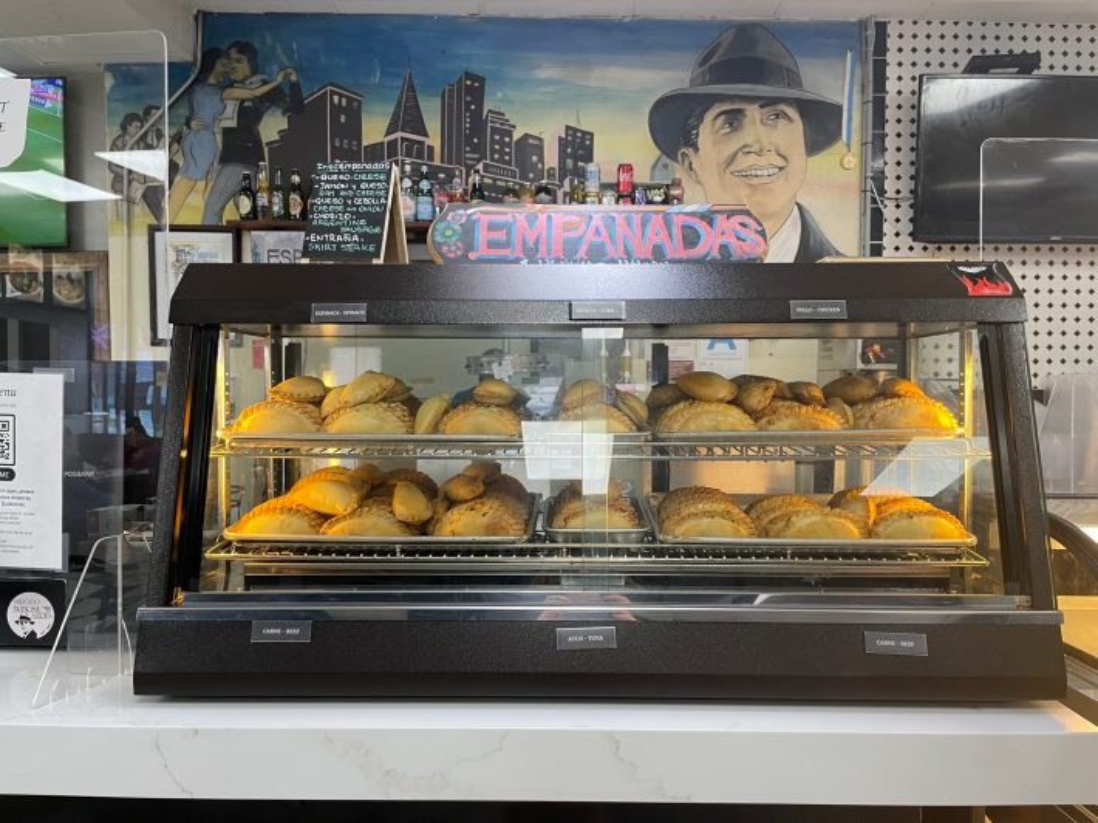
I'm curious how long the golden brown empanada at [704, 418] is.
about 0.4 feet

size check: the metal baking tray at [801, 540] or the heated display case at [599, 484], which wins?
the heated display case

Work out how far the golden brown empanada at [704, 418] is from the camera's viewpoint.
about 5.1 feet

